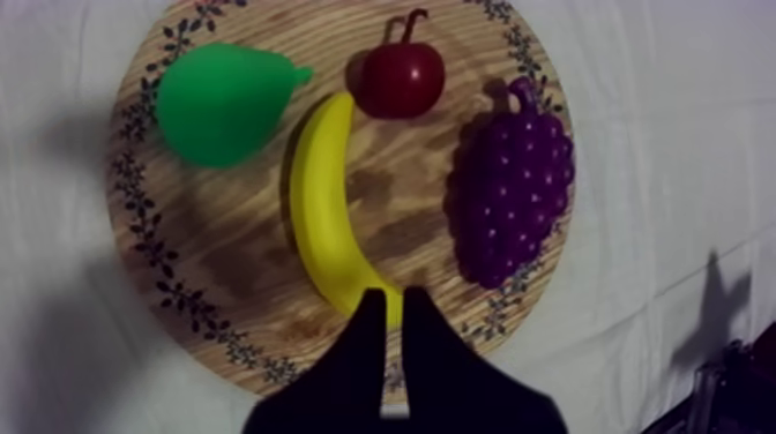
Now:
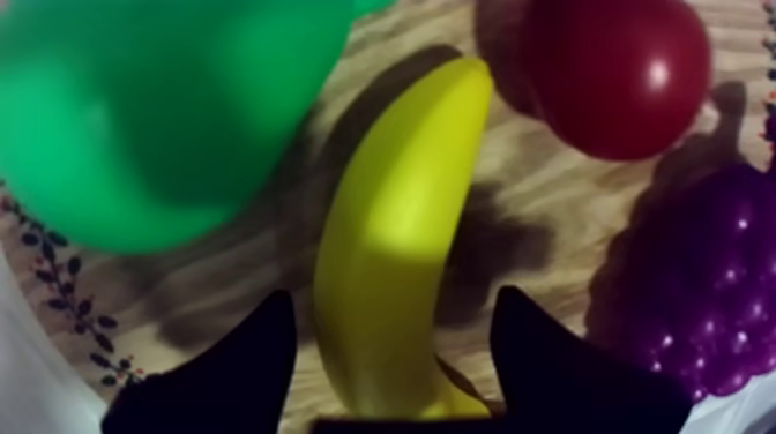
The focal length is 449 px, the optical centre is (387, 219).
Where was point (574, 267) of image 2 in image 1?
[428, 195]
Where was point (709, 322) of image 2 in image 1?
[503, 188]
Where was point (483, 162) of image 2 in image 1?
[361, 143]
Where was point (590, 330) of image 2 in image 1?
[456, 239]
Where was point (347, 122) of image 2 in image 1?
[296, 132]
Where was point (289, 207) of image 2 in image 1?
[273, 175]
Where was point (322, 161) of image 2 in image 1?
[287, 150]
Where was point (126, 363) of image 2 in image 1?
[180, 285]
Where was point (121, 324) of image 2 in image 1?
[181, 256]
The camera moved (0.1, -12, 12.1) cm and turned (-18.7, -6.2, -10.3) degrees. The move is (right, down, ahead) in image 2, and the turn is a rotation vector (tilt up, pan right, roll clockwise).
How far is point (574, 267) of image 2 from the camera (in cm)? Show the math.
Same point in image 1: (428, 195)
Lens distortion: too large to triangulate
Depth ≈ 15.4 cm
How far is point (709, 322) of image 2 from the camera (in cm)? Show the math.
Same point in image 1: (503, 188)
Lens distortion: too large to triangulate
Depth ≈ 11.6 cm
